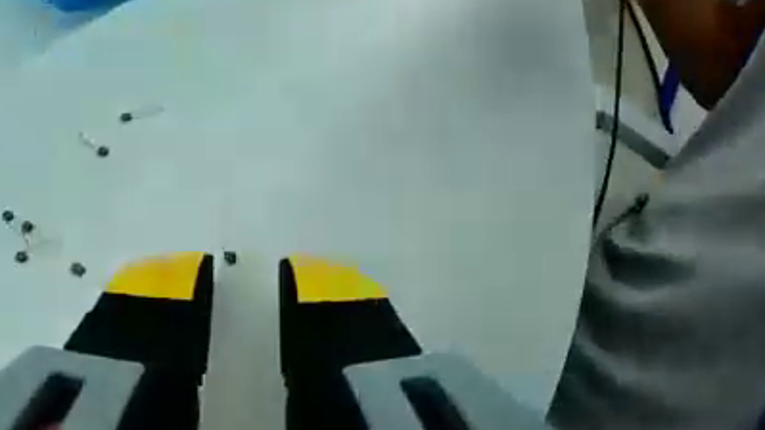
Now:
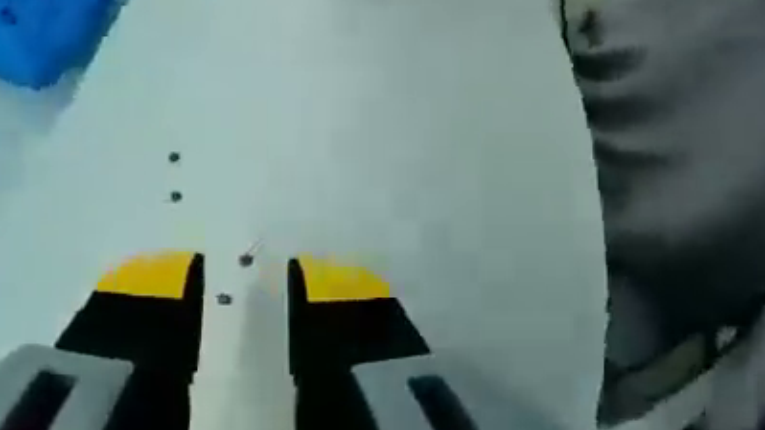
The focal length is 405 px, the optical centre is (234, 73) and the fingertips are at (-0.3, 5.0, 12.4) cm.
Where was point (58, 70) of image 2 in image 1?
[85, 2]
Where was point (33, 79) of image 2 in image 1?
out of view
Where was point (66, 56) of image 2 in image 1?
out of view
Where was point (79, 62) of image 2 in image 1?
[107, 4]
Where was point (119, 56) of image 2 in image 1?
[146, 13]
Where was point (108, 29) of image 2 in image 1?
out of view
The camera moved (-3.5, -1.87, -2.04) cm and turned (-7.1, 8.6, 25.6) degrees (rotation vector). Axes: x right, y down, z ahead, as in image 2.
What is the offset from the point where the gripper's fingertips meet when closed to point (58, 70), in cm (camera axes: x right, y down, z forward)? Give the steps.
Match in image 1: (85, 2)
Lens distortion: small
Corrected for the turn = (85, 2) rotated by (7.1, -8.6, -25.6) degrees = (-20, 37)
Shift in x = -20 - 58 = -78 px
Pixels from centre = -20 - 234 = -254 px
Depth = (focal length * move right - pixels from centre * move ahead) / shift = (405 * (-3.5) - (-254) * (-2.04)) / (-78) = (-1417.5 - 518.16) / (-78) = -1935.66 / (-78) = 24.8 cm
Right of the camera ≈ -11.6 cm
Down from the camera ≈ -0.2 cm
Offset = (right, down, depth) - fingertips = (-11.6, -0.2, 24.8) - (-0.3, 5.0, 12.4) = (-11.3, -5.2, 12.4) cm
Between the fingers? no
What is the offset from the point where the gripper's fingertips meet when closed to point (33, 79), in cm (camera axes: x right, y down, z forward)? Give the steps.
Match in image 1: out of view, so can't triangulate
Estimated depth ≈ 23.4 cm
Right of the camera ≈ -12.7 cm
Down from the camera ≈ 0.4 cm
Offset = (right, down, depth) - fingertips = (-12.7, 0.4, 23.4) - (-0.3, 5.0, 12.4) = (-12.4, -4.6, 11.0) cm
Between the fingers? no
